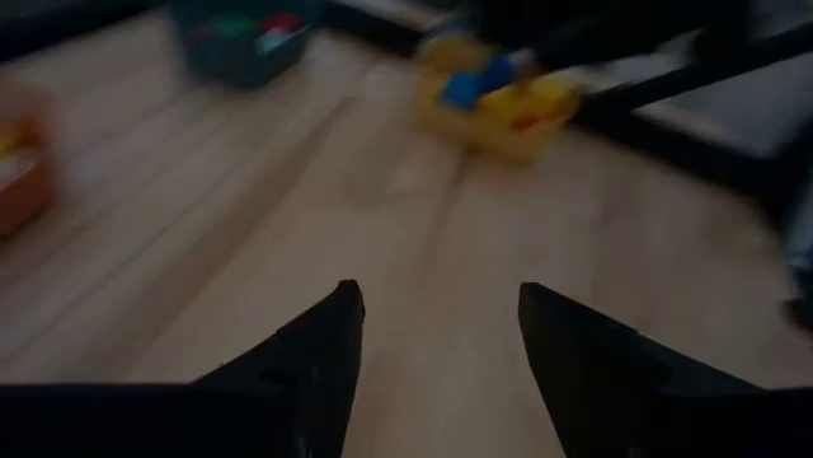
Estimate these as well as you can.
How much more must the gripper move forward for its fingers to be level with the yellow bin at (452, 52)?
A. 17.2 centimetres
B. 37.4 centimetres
B
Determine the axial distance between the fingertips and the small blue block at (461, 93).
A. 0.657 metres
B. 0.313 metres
B
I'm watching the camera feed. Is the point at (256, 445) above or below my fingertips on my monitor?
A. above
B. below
B
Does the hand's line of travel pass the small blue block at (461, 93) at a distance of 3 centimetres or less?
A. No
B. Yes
A
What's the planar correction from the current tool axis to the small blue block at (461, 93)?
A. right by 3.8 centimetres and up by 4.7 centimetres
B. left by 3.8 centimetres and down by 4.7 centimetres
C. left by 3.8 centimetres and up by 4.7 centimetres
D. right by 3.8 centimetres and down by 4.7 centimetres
A
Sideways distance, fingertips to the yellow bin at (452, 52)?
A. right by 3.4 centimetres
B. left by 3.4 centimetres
A
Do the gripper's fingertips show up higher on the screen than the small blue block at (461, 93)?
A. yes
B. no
B
